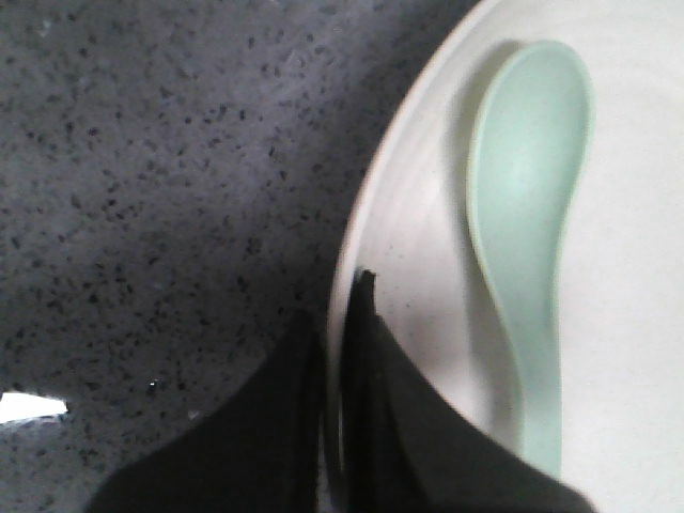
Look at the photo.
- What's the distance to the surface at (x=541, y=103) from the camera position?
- approximately 157 mm
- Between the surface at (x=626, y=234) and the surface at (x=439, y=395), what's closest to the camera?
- the surface at (x=439, y=395)
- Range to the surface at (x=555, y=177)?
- approximately 163 mm
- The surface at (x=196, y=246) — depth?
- approximately 142 mm
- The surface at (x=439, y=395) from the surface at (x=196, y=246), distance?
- approximately 83 mm
